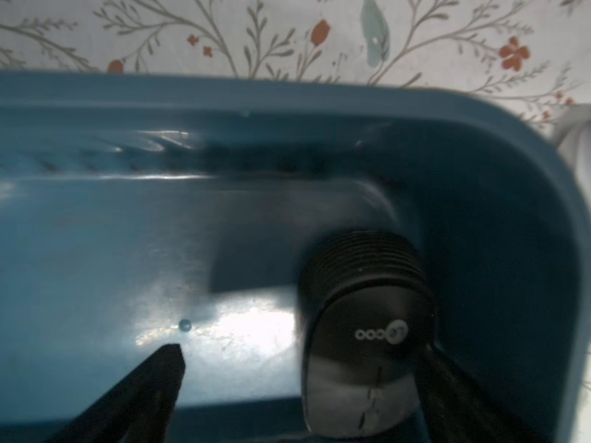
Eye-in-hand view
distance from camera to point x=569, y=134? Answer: 115 mm
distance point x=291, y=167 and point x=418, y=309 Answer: 72 mm
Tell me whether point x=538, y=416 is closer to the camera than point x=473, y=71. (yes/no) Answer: yes
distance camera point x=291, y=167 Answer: 105 mm
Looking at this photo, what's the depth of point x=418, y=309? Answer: 94 mm
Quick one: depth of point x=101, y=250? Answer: 109 mm
